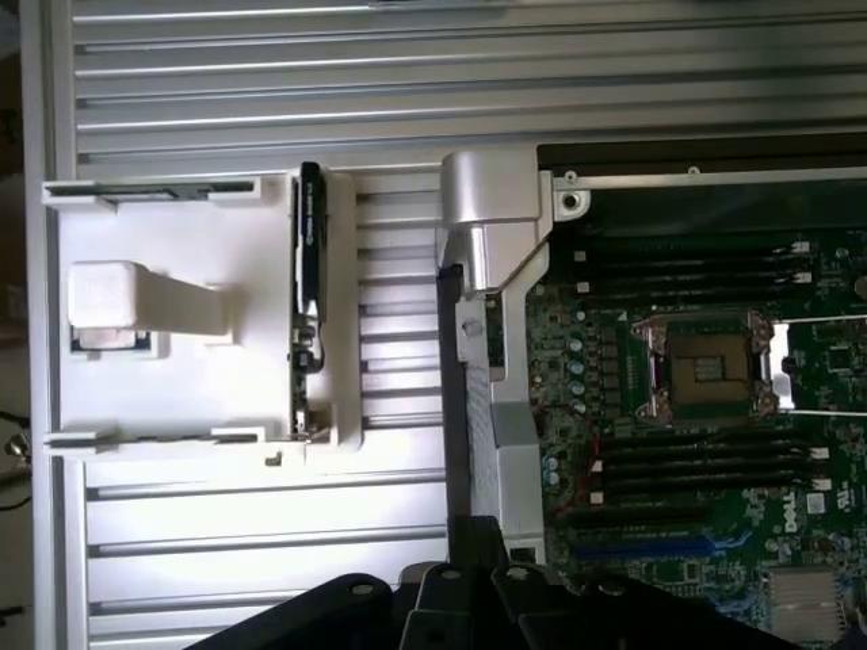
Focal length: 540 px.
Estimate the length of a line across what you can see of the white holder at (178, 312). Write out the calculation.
Actual size ≈ 2.8 cm
Opposite edges: (152, 331), (155, 272)
Apparent size = √((155 - 152)² + (331 - 272)²) = 59 px
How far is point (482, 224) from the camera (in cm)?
21.4
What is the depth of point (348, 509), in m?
0.376
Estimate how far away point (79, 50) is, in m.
0.387
